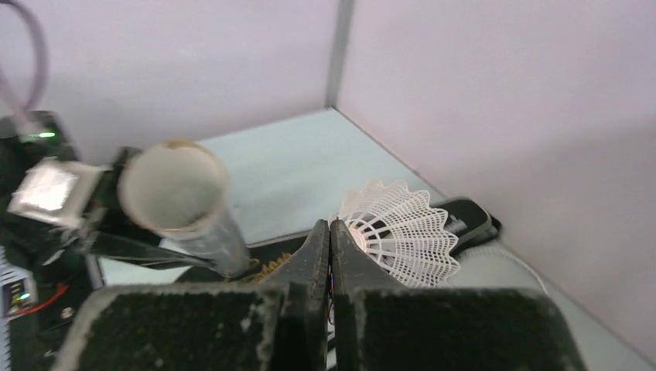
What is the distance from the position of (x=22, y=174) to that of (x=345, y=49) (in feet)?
2.709

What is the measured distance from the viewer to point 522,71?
0.610 metres

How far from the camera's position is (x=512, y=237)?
73.3 cm

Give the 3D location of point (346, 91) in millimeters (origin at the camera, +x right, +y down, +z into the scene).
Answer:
(49, -291, 1025)

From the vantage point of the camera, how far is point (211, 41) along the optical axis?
2.494ft

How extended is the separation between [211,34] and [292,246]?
20.23 inches

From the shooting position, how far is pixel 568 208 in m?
0.621

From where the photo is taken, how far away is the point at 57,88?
64.7 centimetres

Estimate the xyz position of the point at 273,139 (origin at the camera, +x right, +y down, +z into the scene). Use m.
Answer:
(-0.154, -0.125, 0.898)

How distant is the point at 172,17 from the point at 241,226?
0.457 metres

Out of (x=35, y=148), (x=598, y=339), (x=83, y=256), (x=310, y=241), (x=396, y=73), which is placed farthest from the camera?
(x=396, y=73)

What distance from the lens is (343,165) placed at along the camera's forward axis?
0.855m

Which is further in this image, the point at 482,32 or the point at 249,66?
the point at 249,66

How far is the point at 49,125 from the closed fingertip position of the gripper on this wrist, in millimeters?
330

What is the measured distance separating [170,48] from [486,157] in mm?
728

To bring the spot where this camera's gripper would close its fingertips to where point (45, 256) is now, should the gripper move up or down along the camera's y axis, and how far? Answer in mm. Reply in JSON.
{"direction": "down", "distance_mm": 78}

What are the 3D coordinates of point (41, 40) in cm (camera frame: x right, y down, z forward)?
(-51.8, -26.0, 59.0)

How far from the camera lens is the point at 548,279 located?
0.685 m

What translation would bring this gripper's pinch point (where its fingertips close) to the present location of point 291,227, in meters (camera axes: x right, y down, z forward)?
(-0.080, 0.067, 0.534)

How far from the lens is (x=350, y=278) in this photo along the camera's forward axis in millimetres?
81

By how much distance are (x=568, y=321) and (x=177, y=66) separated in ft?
3.155

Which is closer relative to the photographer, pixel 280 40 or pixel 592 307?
pixel 592 307

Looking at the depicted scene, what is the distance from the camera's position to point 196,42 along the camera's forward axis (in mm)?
744

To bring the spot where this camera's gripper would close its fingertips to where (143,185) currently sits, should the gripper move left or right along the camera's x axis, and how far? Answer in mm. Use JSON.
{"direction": "left", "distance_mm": 131}

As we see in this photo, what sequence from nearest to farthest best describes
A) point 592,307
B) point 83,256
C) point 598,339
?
1. point 83,256
2. point 598,339
3. point 592,307

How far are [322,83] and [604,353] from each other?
91.2 centimetres
